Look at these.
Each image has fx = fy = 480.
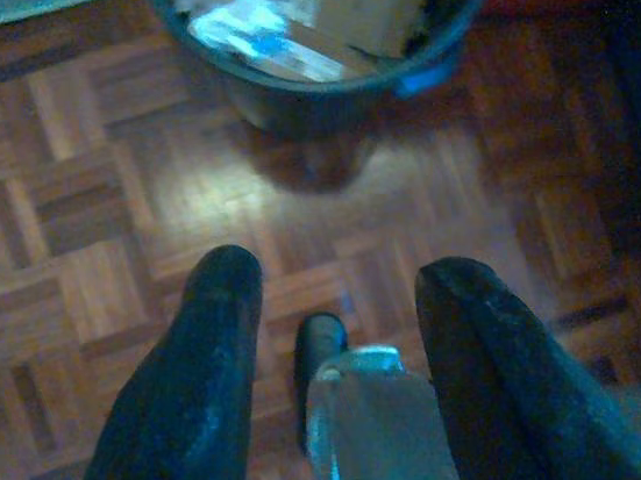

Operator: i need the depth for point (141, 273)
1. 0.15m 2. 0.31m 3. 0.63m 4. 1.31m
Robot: 3. 0.63m
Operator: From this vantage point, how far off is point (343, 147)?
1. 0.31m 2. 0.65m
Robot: 2. 0.65m
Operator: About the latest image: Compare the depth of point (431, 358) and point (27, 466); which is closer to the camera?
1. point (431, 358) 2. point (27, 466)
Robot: 1. point (431, 358)
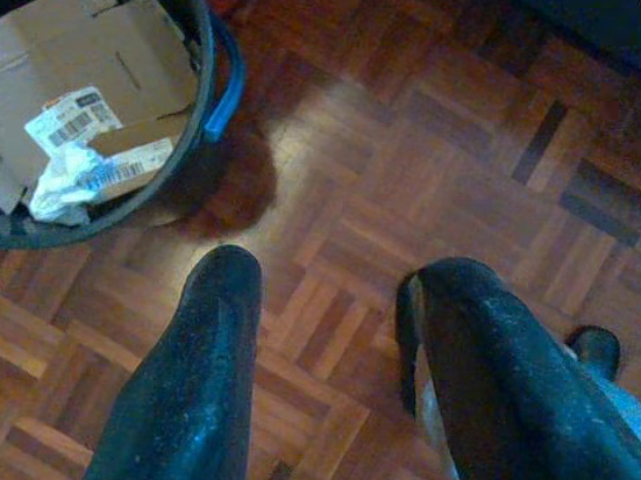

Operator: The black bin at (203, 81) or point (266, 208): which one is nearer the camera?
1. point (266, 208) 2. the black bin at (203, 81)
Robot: 2. the black bin at (203, 81)
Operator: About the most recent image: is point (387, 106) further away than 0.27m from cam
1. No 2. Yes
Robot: 2. Yes
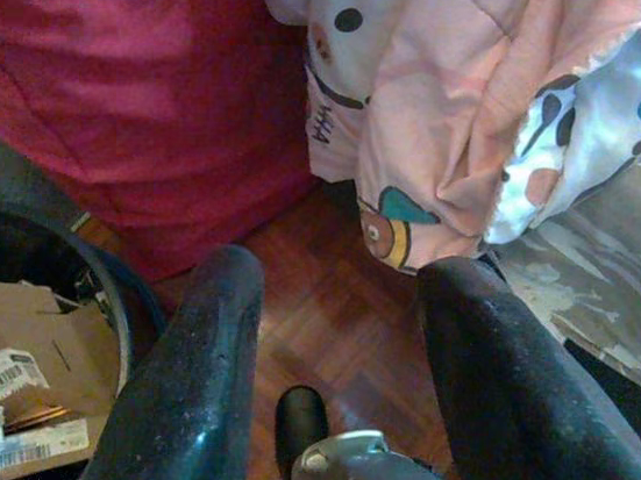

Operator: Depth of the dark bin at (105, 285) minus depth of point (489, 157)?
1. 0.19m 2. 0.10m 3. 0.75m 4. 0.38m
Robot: 2. 0.10m
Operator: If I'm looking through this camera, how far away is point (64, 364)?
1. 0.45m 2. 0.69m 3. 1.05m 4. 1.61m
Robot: 1. 0.45m
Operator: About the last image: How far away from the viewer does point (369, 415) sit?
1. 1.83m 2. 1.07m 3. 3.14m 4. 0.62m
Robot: 4. 0.62m
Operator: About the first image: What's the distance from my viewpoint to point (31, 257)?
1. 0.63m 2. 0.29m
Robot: 1. 0.63m
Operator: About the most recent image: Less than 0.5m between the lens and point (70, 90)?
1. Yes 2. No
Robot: 1. Yes
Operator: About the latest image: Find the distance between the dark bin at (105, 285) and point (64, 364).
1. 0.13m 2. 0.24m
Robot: 1. 0.13m
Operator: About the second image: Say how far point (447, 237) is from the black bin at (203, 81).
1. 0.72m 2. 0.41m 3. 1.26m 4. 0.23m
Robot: 2. 0.41m
